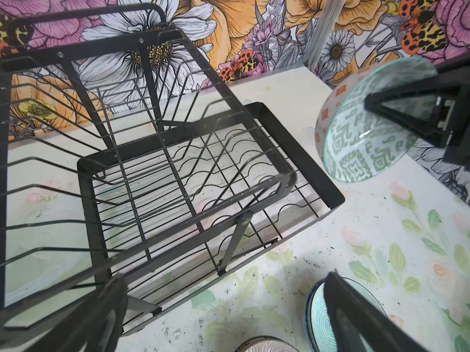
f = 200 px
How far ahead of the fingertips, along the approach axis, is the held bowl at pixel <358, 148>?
15.4cm
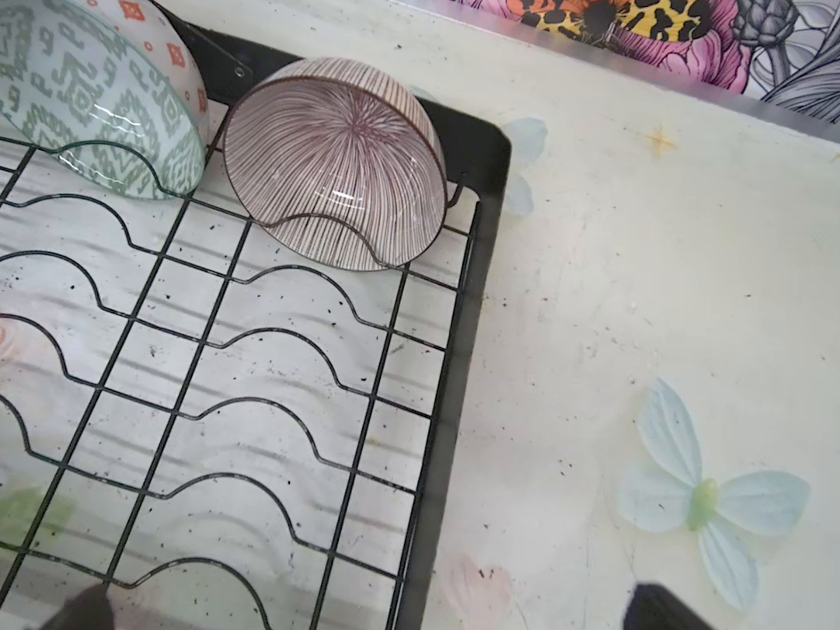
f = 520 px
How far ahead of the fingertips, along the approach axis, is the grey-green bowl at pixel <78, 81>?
25.3cm
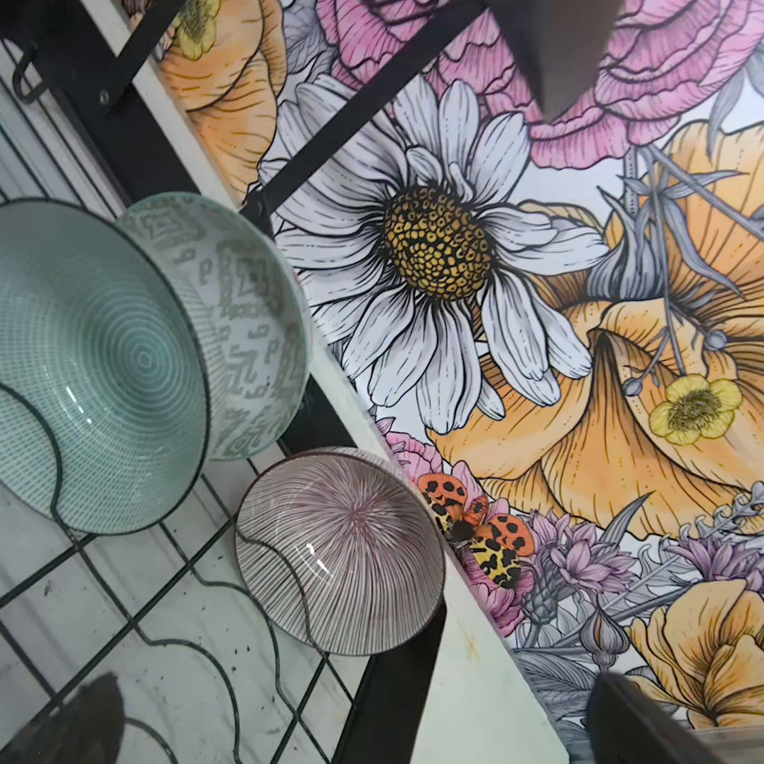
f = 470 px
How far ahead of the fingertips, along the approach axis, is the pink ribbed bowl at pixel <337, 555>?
16.8cm
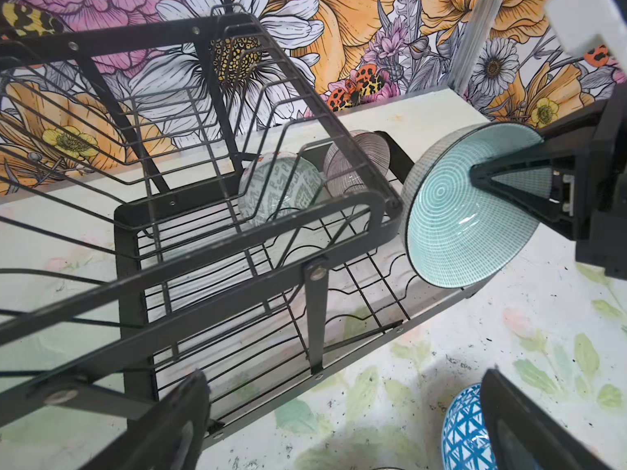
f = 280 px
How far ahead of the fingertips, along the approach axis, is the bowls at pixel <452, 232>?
14.4cm
